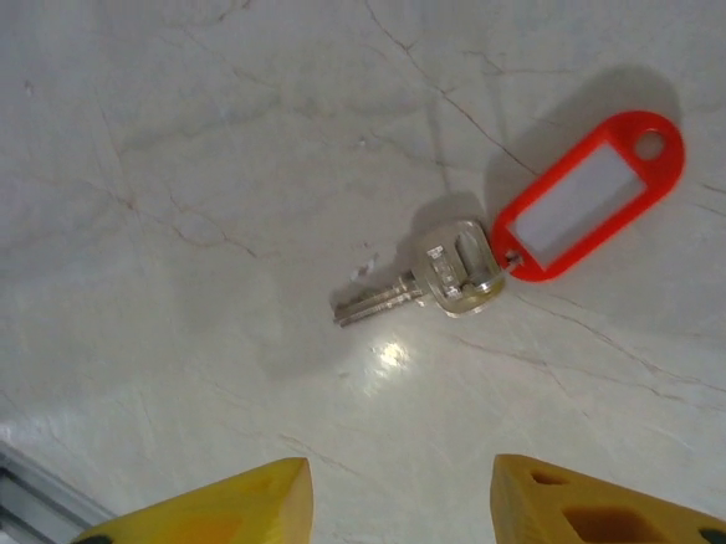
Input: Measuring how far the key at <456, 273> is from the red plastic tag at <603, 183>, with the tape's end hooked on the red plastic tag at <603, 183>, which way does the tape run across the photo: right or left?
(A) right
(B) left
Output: B
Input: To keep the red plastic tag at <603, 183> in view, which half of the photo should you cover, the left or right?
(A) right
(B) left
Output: B
